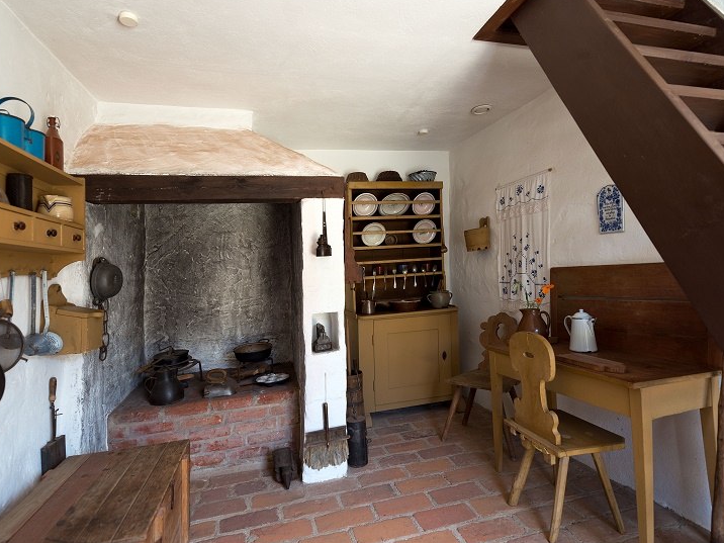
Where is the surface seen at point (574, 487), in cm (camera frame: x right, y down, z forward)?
(134, 136, 260)

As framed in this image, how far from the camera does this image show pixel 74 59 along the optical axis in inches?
79.4

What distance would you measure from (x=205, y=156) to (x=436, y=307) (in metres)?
2.55

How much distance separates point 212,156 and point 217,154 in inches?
1.6

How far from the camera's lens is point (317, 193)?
2.57 m

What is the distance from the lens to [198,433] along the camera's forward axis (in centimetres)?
280

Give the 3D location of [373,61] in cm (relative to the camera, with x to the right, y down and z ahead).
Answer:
(6, -124, 224)

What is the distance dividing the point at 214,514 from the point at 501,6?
3158 millimetres

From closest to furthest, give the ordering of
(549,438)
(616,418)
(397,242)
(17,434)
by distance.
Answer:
(17,434), (549,438), (616,418), (397,242)

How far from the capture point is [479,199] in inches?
150

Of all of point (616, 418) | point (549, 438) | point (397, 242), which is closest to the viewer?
point (549, 438)

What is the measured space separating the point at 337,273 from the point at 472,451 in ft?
5.63

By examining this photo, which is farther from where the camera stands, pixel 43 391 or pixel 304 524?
pixel 304 524

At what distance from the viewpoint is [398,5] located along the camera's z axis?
5.73 feet

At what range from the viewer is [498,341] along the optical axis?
9.61 feet

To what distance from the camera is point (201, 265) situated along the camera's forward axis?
11.9 feet

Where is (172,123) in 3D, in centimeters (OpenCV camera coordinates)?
(-134, -105, 267)

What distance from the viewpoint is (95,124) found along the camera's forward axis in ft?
8.25

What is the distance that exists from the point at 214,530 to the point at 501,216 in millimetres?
3093

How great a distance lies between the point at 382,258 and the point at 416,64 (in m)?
2.21

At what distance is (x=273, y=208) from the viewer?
12.5 ft

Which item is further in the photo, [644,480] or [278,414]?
[278,414]
